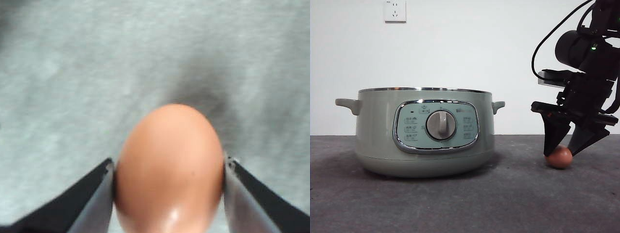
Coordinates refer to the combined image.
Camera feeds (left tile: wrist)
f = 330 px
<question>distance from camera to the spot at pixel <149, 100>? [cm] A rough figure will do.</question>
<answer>16cm</answer>
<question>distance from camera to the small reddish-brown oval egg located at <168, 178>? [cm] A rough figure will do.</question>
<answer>11cm</answer>
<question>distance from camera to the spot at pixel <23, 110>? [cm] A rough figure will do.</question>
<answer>17cm</answer>
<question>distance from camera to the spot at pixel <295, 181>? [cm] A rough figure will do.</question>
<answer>15cm</answer>
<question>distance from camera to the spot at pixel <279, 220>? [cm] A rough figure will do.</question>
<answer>9cm</answer>
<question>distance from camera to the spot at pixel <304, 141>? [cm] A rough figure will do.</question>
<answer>15cm</answer>
